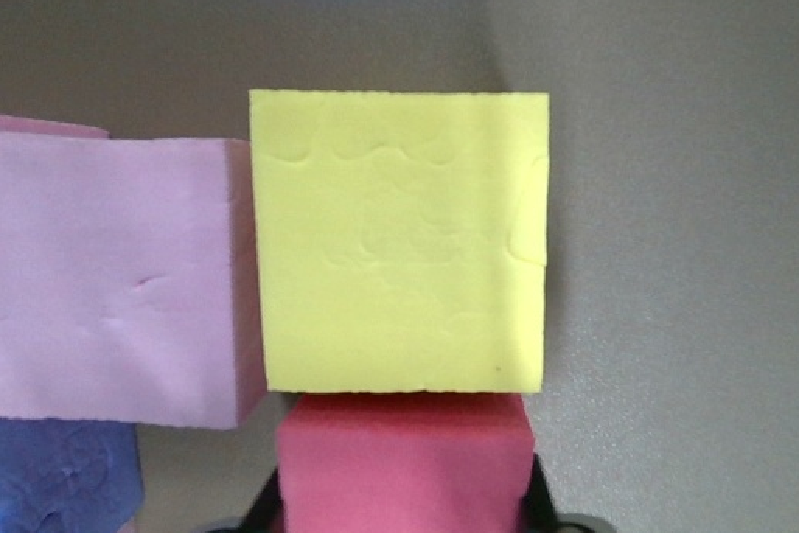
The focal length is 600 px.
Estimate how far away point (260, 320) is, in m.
0.14
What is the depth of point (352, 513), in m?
0.13
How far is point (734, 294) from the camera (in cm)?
18.3
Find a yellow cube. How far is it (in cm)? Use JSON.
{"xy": [400, 258], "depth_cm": 12.4}
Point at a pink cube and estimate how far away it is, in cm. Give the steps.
Location: (106, 282)
Edge pixels: (107, 137), (107, 420)
Span in pixels = 420 - 137 = 283 px
Real span ≈ 6.1 cm
Depth = focal length × real span / span in pixels = 600 × 6.1 / 283 = 12.9 cm
